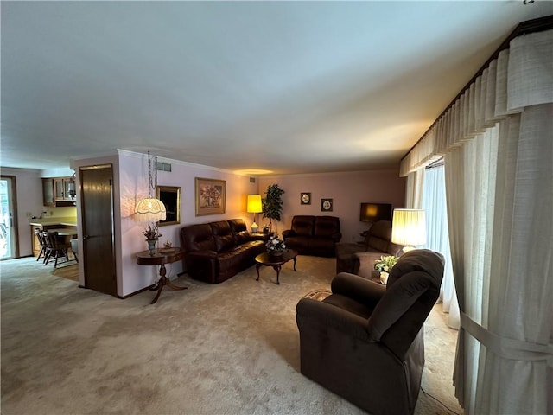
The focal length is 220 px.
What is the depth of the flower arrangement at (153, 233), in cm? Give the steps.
Opposite edges: (148, 224), (156, 240)
Physical span ≈ 27.9 cm
Span in pixels = √((156 - 148)² + (240 - 224)²) = 18 px
Distance = focal length · physical span / span in pixels = 220 · 27.9 / 18 = 341.0 cm
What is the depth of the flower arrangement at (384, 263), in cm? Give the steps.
Opposite edges: (374, 263), (395, 263)
Physical span ≈ 25.0 cm
Span in pixels = 395 - 374 = 21 px
Distance = focal length · physical span / span in pixels = 220 · 25.0 / 21 = 261.9 cm
